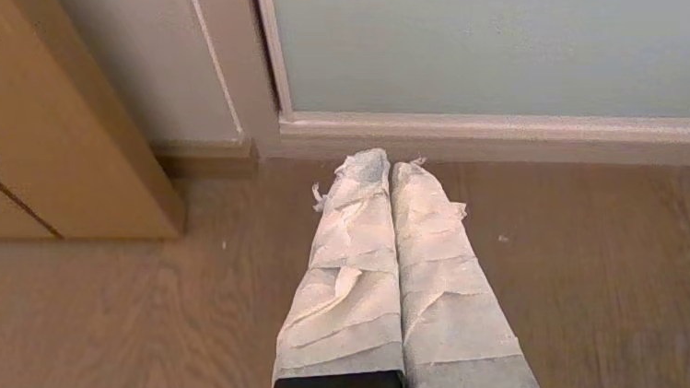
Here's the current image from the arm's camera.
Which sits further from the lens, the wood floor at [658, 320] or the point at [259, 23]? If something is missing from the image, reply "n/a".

the wood floor at [658, 320]

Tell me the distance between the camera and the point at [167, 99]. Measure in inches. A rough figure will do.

It's roughly 26 inches from the lens.

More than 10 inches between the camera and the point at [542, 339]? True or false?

True

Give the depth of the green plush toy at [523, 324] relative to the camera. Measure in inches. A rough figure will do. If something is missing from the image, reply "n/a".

n/a

